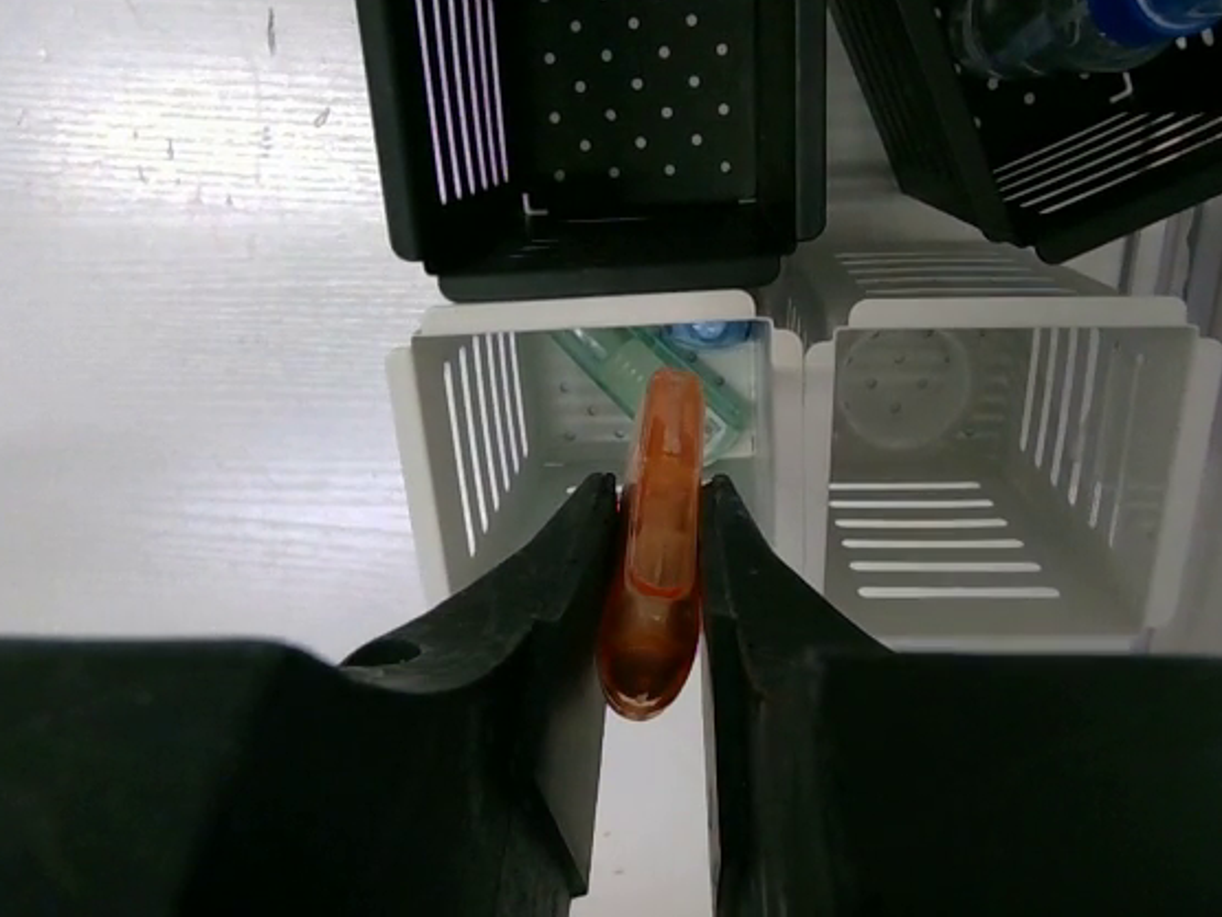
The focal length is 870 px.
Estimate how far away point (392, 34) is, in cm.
16.0
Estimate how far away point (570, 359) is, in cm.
28.7
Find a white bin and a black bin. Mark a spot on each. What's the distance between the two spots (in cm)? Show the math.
White bin: at (1007, 416), depth: about 27.8 cm
Black bin: at (592, 36), depth: about 25.6 cm
Difference across the image: about 17.4 cm
Depth difference = 27.8 - 25.6 = 2.2 cm
Straight-line distance = sqrt(difference across the image^2 + depth difference^2) = sqrt(17.4^2 + 2.2^2) = 17.5 cm
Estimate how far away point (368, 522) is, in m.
0.307
